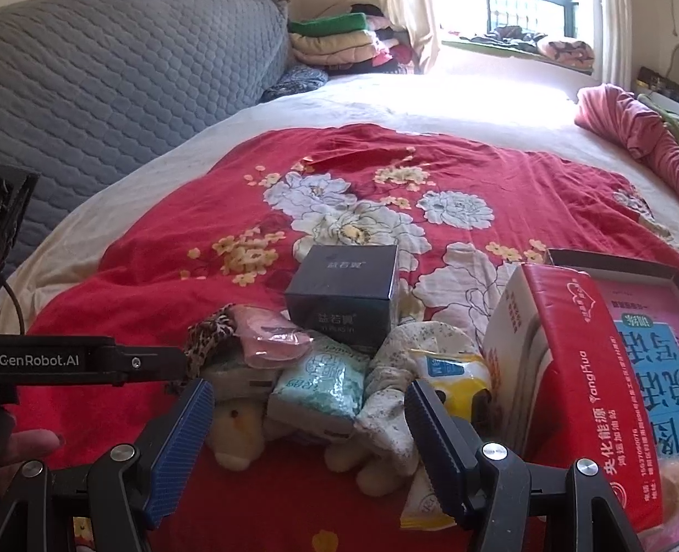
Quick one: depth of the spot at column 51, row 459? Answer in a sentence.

The distance between the lens and the spot at column 51, row 459 is 6.6 in.

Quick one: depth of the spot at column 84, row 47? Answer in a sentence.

The distance between the lens and the spot at column 84, row 47 is 18.9 in.

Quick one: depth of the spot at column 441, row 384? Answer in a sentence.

The distance between the lens and the spot at column 441, row 384 is 6.8 in.

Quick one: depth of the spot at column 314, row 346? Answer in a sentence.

The distance between the lens and the spot at column 314, row 346 is 8.7 in.

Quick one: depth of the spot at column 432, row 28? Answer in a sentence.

The distance between the lens and the spot at column 432, row 28 is 77.2 in.

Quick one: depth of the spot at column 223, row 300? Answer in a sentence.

The distance between the lens and the spot at column 223, row 300 is 12.3 in.

